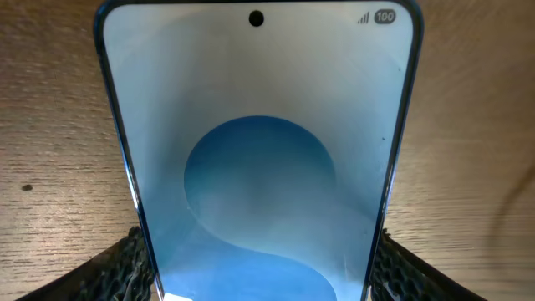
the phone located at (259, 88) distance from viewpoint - 7 cm
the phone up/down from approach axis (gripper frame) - 6 cm up
